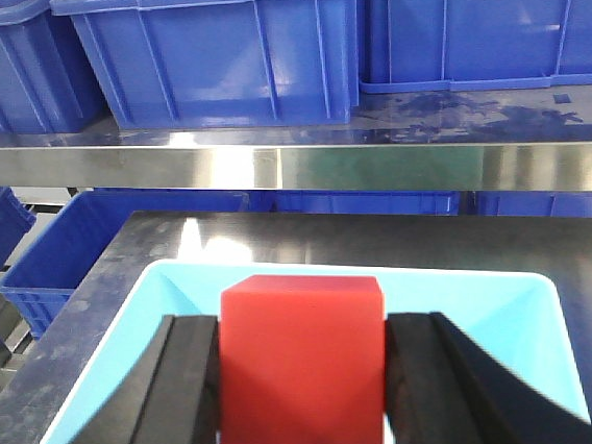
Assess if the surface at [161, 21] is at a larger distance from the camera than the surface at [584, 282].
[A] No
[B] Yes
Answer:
B
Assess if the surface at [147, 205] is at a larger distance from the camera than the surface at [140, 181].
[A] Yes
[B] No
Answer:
A
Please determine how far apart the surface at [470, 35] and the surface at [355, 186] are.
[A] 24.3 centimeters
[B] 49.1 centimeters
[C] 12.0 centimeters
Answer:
A
